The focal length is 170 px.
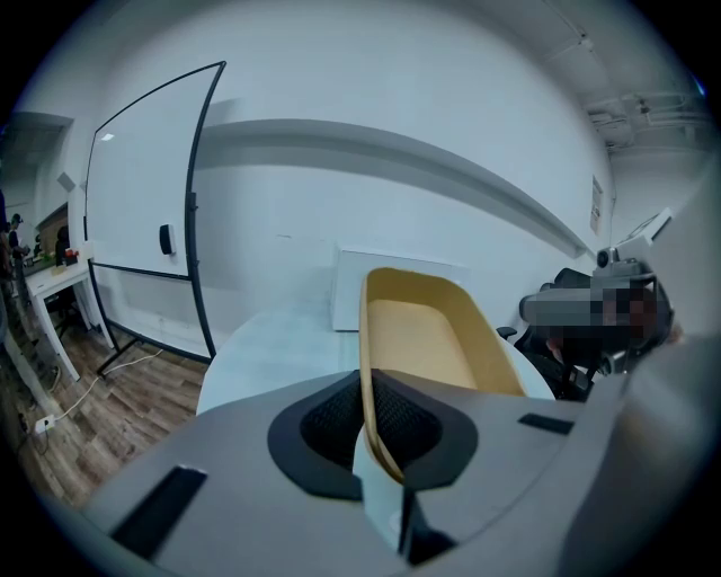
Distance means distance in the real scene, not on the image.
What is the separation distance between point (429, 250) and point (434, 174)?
40.4 centimetres

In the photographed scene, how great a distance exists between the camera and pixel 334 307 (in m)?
0.487

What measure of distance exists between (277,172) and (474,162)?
3.003 ft

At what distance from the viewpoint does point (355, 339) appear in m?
0.497

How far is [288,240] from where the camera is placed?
0.784 meters

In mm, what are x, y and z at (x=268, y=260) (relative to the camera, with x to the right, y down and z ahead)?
(-481, -138, 805)

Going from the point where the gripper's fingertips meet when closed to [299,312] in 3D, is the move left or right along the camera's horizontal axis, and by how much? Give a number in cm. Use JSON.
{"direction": "left", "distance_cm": 23.6}

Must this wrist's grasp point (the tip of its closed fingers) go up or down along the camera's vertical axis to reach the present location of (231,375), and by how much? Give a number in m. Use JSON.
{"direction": "down", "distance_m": 0.139}

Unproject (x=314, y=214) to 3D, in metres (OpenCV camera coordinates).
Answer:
(-0.225, -0.347, 0.757)

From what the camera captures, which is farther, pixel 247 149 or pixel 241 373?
pixel 247 149

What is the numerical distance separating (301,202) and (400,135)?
0.522 meters

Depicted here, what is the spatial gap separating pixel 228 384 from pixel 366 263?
432 millimetres

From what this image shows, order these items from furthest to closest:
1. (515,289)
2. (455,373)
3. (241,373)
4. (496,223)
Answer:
(515,289) → (496,223) → (241,373) → (455,373)

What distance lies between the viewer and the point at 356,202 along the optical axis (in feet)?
2.482

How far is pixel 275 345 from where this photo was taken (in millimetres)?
416

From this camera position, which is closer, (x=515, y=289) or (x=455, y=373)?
(x=455, y=373)

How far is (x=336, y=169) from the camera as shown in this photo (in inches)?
27.28

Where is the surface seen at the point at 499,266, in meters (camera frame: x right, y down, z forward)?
(0.922, -0.142, 0.958)

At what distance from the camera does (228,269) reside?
2.602 ft

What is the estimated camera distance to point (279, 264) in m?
0.819

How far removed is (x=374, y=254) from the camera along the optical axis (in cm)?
44.4

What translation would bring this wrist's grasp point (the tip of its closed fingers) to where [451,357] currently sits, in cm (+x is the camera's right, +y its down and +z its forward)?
(8.2, 1.8, 4.3)

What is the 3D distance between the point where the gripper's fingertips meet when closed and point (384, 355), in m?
0.042

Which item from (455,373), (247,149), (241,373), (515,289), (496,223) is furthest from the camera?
(515,289)

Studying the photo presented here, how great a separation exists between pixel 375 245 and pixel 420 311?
2.275ft

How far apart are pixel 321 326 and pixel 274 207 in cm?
61.5

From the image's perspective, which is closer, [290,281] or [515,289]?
[290,281]
